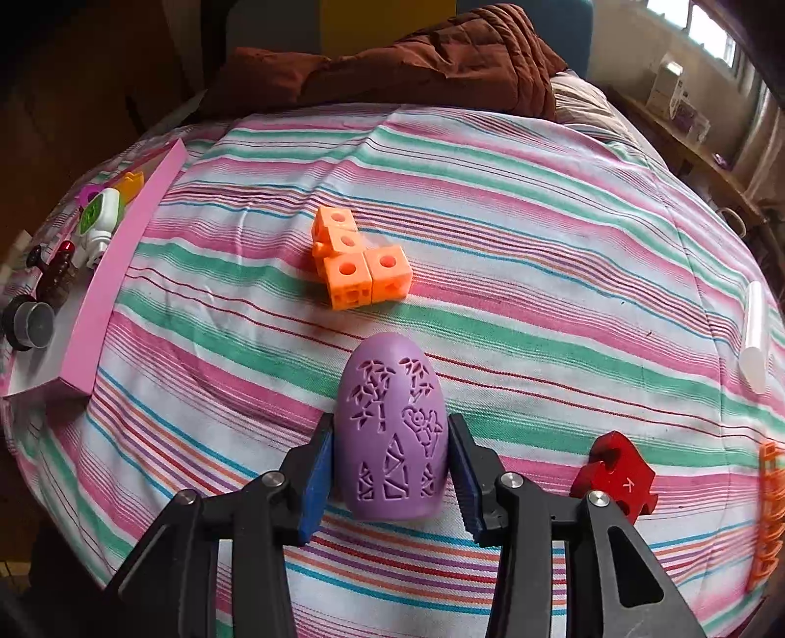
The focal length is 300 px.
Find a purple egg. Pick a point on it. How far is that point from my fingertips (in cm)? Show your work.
Where the fingertips would meet: at (392, 426), depth ≈ 12.9 cm
Purple egg: at (391, 432), depth ≈ 9.7 cm
Forward = object depth - fingertip depth = 9.7 - 12.9 = -3.2 cm
Right of the fingertips ≈ -0.1 cm
Down from the fingertips ≈ -0.7 cm
Distance = √(forward² + right² + down²) = √((-3.2)² + (-0.1)² + (-0.7)²) = 3.3 cm
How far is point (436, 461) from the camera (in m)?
0.097
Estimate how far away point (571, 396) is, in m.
0.126
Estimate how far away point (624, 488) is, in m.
0.089
